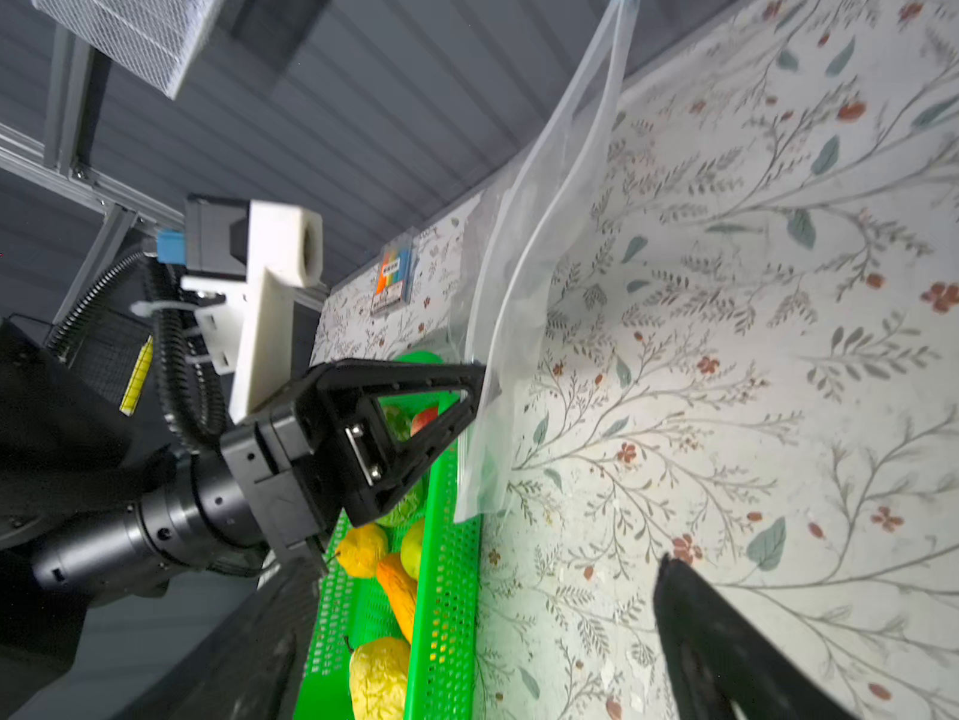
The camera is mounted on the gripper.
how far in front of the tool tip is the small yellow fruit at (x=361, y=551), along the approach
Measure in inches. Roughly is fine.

10

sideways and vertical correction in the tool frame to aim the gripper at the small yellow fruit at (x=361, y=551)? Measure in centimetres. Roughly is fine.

left 14; down 31

